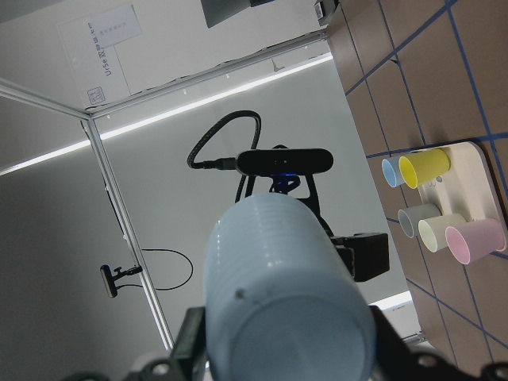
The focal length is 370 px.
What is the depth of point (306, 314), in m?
0.123
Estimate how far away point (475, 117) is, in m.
0.663
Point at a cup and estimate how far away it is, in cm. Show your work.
Position in the image: (473, 240)
Edges: (472, 221), (479, 258)
Apparent span = √((479 − 472)² + (258 − 221)²) = 38 px
True span ≈ 6.9 cm
Depth = focal length × true span / apparent span = 370 × 6.9 / 38 = 67.2 cm
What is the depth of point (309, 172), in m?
0.323
